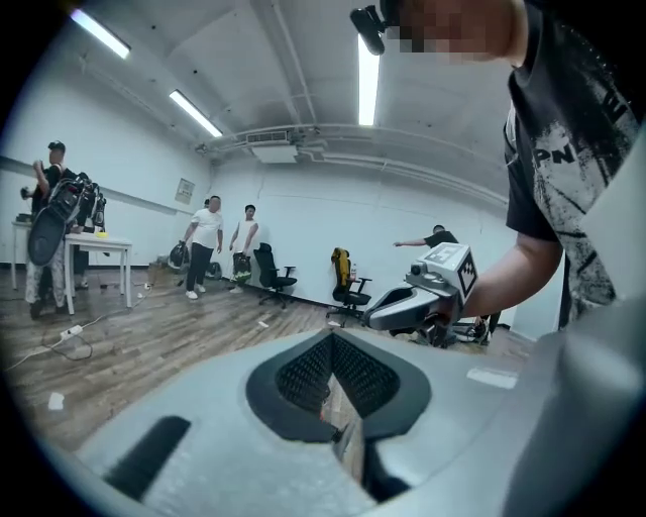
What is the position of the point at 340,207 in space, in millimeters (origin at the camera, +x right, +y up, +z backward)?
(274, 968, -3072)

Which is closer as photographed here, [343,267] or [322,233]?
[343,267]

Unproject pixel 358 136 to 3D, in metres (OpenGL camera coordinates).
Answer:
(0.595, 2.234, -2.458)

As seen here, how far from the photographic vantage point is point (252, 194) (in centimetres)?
341.5

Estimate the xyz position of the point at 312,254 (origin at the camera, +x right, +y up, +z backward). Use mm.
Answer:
(-305, -11, -3106)

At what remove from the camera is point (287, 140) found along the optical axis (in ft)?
7.960

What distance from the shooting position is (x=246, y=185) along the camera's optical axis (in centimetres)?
346.2

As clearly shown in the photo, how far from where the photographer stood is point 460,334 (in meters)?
1.896

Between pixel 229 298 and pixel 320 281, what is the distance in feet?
5.746

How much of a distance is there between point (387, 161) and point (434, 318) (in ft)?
9.544

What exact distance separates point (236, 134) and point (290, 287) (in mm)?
3355

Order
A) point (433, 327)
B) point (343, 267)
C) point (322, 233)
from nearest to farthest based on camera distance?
point (433, 327), point (343, 267), point (322, 233)

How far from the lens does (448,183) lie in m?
2.365

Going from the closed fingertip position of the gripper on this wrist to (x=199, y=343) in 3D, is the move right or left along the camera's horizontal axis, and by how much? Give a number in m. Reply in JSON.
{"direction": "left", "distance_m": 1.225}

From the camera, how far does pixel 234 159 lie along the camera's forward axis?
141.00 inches

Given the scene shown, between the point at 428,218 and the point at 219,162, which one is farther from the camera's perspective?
the point at 219,162

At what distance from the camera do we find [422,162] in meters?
2.714

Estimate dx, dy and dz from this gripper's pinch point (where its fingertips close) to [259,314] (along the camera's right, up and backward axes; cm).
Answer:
(-102.8, -85.8, -201.1)

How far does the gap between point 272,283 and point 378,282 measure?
6.602 ft

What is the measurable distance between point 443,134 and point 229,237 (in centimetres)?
537.1

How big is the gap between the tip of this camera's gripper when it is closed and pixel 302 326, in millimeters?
2168

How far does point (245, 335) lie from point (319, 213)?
8.301 feet

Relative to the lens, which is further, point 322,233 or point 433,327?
point 322,233

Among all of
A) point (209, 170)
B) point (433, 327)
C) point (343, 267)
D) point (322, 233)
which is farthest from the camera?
point (209, 170)

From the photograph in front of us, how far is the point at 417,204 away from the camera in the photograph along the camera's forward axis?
2.845m

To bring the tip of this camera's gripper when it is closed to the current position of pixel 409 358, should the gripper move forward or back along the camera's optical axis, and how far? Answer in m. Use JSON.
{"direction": "back", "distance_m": 0.053}

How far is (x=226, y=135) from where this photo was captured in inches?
90.54
